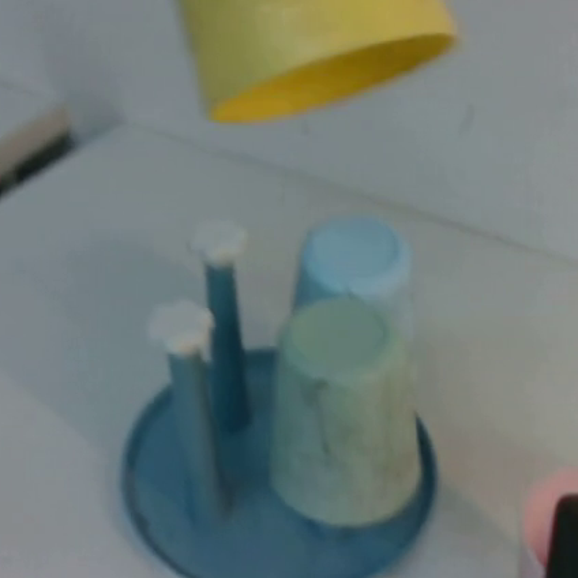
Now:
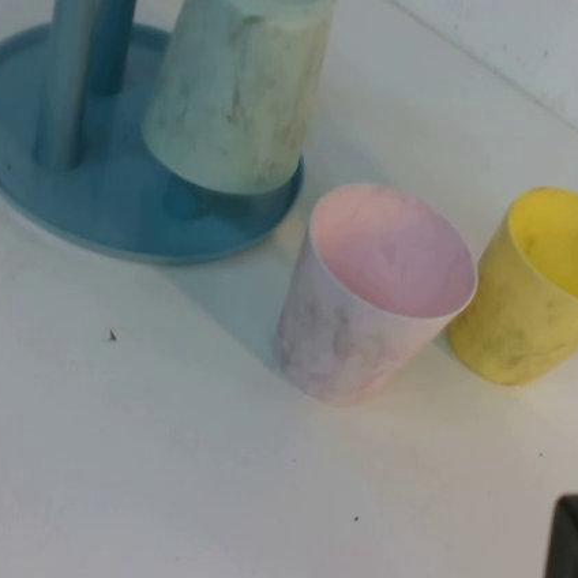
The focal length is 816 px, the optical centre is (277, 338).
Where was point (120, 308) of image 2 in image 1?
out of view
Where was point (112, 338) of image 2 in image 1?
out of view
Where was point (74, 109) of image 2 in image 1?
[207, 466]
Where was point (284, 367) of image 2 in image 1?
out of view
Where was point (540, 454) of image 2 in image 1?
out of view
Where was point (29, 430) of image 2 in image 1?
out of view
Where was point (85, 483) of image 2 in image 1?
out of view
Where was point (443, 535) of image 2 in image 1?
out of view
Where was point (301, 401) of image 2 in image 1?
out of view
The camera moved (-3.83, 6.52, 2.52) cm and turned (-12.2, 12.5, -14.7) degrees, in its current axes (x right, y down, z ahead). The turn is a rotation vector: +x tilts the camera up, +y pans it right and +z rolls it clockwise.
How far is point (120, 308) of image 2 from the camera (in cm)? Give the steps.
In image 1: out of view, so can't triangulate
Estimated depth ≈ 39.6 cm
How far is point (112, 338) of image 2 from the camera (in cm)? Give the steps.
In image 1: out of view, so can't triangulate
Estimated depth ≈ 38.4 cm
